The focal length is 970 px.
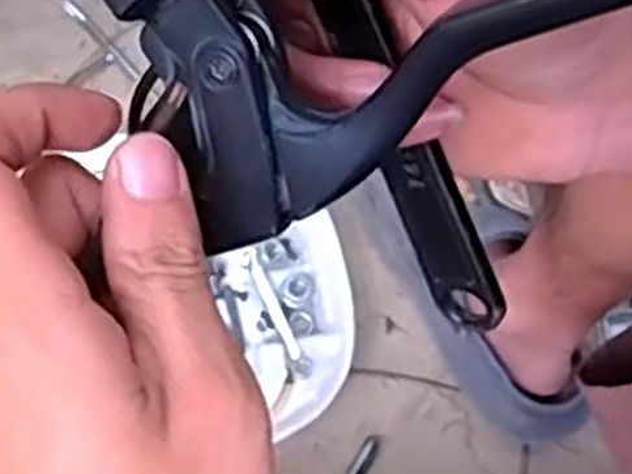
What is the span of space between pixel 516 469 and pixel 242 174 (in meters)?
0.564

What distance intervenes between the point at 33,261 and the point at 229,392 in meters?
0.045

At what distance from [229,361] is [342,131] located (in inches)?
2.30

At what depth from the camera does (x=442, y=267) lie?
321 millimetres

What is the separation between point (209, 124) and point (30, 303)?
0.228ft

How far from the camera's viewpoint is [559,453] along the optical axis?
0.738 metres

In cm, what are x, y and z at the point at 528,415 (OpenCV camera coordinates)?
(15.0, 12.9, 71.4)

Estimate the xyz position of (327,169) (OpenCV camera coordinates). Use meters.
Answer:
(0.002, -0.015, 0.221)

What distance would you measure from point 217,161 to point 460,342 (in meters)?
0.526

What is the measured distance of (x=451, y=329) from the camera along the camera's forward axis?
74.3cm

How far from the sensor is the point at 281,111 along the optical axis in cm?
22.1

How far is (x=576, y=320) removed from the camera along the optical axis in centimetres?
63.0

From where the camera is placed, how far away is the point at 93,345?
0.175 meters

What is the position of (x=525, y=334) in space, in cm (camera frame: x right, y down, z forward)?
(13.8, 6.6, 66.9)

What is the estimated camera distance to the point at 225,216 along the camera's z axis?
0.235 meters

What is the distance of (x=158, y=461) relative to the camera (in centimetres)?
17.4

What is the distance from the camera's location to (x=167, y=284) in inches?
7.66
